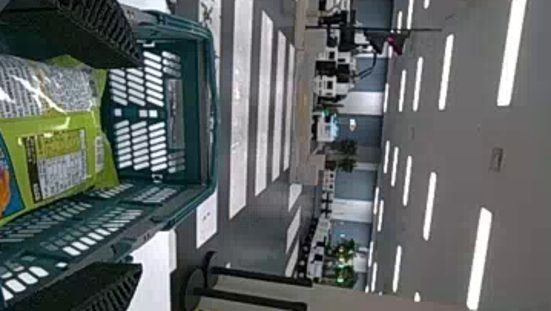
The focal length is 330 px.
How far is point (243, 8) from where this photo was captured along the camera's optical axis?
3242 mm

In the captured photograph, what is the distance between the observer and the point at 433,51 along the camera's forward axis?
6891 millimetres

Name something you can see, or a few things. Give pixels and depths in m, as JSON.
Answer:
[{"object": "green bag", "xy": [57, 157], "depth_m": 0.299}]

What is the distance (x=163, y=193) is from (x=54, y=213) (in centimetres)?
11.4

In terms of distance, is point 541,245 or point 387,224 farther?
point 387,224

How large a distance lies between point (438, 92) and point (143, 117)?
22.235 feet

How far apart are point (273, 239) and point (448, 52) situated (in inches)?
172.27

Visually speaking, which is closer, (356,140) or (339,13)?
(339,13)

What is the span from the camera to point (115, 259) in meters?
0.248

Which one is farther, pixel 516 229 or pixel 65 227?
pixel 516 229

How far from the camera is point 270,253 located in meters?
5.508

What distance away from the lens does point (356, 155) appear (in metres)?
14.149

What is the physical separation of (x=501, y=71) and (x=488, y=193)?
1383mm

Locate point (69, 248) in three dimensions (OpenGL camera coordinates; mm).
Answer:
(-167, -76, -262)

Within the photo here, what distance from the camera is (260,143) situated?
4277 millimetres

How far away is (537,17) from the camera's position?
3159 millimetres

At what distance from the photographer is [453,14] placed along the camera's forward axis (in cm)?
577.6

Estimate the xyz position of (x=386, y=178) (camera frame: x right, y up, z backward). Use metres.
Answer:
(4.011, -0.847, -12.194)
